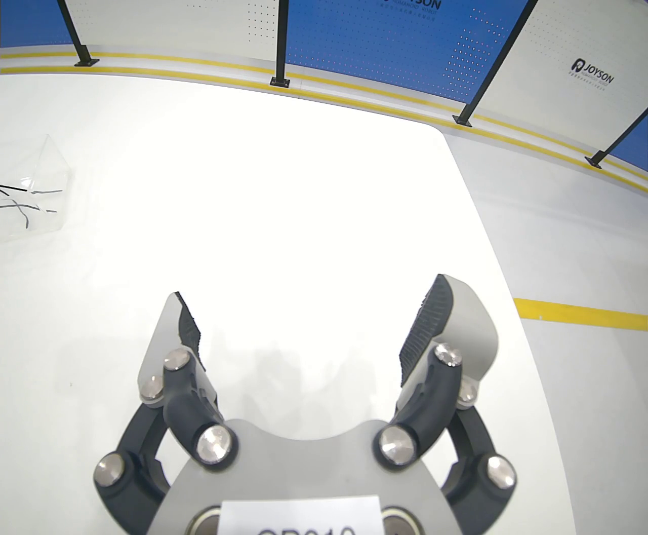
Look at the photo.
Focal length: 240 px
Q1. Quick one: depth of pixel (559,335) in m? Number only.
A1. 1.09

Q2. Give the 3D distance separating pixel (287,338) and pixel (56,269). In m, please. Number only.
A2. 0.20

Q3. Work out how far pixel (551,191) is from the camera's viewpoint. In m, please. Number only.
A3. 1.64

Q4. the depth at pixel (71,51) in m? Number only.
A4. 1.59

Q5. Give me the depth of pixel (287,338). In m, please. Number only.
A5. 0.20

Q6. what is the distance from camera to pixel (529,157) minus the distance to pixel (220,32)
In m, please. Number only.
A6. 0.36

